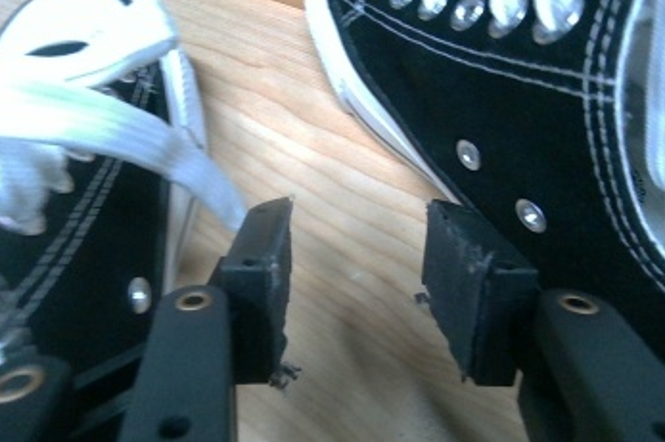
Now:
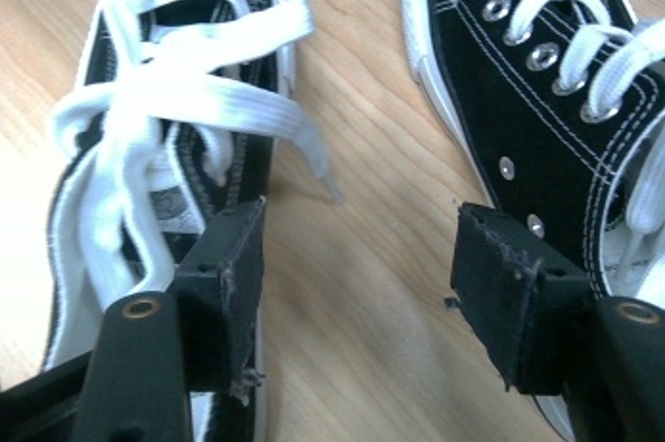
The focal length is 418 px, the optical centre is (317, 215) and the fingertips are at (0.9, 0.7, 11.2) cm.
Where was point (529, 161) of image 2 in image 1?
[493, 130]
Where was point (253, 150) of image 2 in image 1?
[126, 201]
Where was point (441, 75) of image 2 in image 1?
[367, 86]
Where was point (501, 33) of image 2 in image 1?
[415, 12]
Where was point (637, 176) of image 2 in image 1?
[644, 108]
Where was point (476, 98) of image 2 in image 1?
[409, 93]
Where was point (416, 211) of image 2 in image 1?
[381, 254]
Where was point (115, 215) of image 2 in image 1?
out of view
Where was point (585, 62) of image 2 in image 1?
out of view
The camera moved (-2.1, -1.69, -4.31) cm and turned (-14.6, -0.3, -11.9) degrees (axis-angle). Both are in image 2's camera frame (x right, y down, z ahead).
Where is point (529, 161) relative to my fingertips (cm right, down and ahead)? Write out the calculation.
Match in image 1: (493, 130)
Lens distortion: small
Without the rotation = (493, 130) rotated by (14.6, 0.3, 11.9) degrees = (536, 54)
Shift in y = 54 − 161 = -107 px
Pixels from centre = 54 − 215 = -161 px
Depth = (focal length × move down − pixels from centre × move ahead) ÷ shift = (418 × (-1.69) − (-161) × (-4.31)) ÷ (-107) = (-706.42 − 693.91) ÷ (-107) = -1400.33 ÷ (-107) = 13.1 cm
Right of the camera = (x − centre x) × depth ÷ focal length = (529 − 317) × 13.1 ÷ 418 = 6.6 cm
Down from the camera = (y − centre y) × depth ÷ focal length = (161 − 215) × 13.1 ÷ 418 = -1.7 cm
Offset = (right, down, depth) − fingertips = (6.6, -1.7, 13.1) − (0.9, 0.7, 11.2) = (5.7, -2.4, 1.9) cm
Between the fingers? no
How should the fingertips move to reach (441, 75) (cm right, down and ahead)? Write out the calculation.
Match in image 1: (367, 86)
Lens distortion: small
Without the rotation = (367, 86) rotated by (14.6, 0.3, 11.9) degrees = (416, -27)
Shift in y = -27 − 75 = -102 px
Pixels from centre = -27 − 215 = -242 px
Depth = (focal length × move down − pixels from centre × move ahead) ÷ shift = (418 × (-1.69) − (-242) × (-4.31)) ÷ (-102) = (-706.42 − 1043.02) ÷ (-102) = -1749.44 ÷ (-102) = 17.2 cm
Right of the camera = (x − centre x) × depth ÷ focal length = (441 − 317) × 17.2 ÷ 418 = 5.1 cm
Down from the camera = (y − centre y) × depth ÷ focal length = (75 − 215) × 17.2 ÷ 418 = -5.8 cm
Offset = (right, down, depth) − fingertips = (5.1, -5.8, 17.2) − (0.9, 0.7, 11.2) = (4.2, -6.5, 6.0) cm
Between the fingers? no
